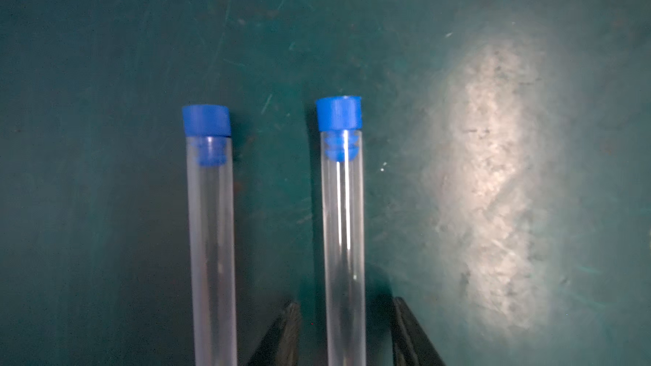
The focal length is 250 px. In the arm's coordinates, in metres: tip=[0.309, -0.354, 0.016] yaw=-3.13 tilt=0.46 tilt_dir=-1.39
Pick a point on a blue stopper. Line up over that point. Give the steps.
Blue stopper: pixel (338, 117)
Where the gripper would land: (343, 306)
Gap right in the picture ~ 0.000 m
Gap up in the picture ~ 0.066 m
Picture right, in the arm's axes = (cos(yaw), sin(yaw)) = (cos(-3.13), sin(-3.13)) = (-1.000, -0.012)
Picture up, in the arm's axes = (-sin(yaw), cos(yaw)) = (0.012, -1.000)
Move = gap right * picture right + gap up * picture up = 0.000 * (-1.000, -0.012) + 0.066 * (0.012, -1.000) = (0.001, -0.066) m
Target = tip + move = (0.309, -0.354) + (0.001, -0.066) = (0.310, -0.420) m
Distance to move = sqrt(0.001**2 + (-0.066)**2) = 0.066 m
Already lined up (within 0.02 m)? 0.066 >= 0.02, so no
